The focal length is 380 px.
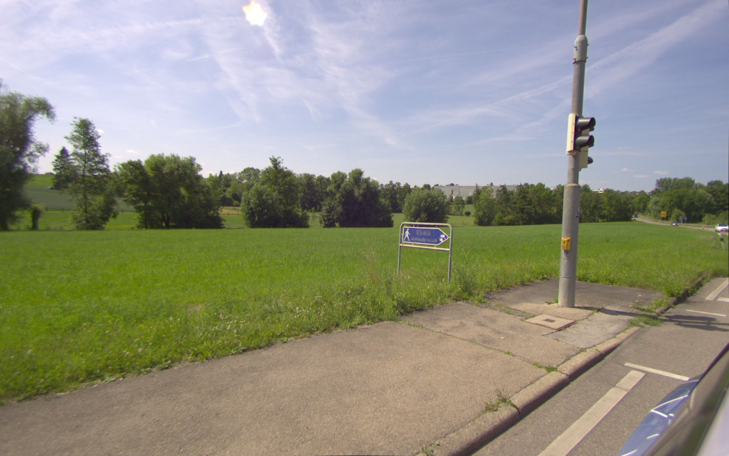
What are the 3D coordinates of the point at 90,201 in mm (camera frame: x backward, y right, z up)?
(-58606, -41771, 3239)

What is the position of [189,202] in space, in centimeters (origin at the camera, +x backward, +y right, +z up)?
(-6466, -2916, 348)

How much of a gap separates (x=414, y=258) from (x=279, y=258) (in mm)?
5191

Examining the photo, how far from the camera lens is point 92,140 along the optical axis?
54.0 meters

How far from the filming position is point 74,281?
29.5 ft

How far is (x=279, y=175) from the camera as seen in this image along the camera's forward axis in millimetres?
74823

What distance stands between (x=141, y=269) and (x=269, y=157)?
66.3 meters

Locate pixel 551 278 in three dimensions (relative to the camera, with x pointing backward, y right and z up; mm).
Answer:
(-8879, 4512, -1238)

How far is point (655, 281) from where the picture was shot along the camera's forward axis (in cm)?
817

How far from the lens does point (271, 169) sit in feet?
248

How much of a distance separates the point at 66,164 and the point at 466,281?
64.2m

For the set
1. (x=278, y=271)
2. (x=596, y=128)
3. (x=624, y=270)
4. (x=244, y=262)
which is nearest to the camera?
(x=596, y=128)

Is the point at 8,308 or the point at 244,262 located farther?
the point at 244,262

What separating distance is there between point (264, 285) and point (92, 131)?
6182cm

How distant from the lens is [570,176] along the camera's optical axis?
6312 mm

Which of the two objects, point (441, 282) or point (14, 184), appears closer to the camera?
point (441, 282)

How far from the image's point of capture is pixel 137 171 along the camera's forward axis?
57.9 meters

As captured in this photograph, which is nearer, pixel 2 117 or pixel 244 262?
pixel 244 262

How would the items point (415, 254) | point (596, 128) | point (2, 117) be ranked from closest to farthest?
point (596, 128) < point (415, 254) < point (2, 117)

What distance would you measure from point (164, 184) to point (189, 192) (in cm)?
584

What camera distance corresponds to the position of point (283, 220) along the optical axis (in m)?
75.0

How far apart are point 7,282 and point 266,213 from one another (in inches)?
2509

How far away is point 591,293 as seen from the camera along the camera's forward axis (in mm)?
7326
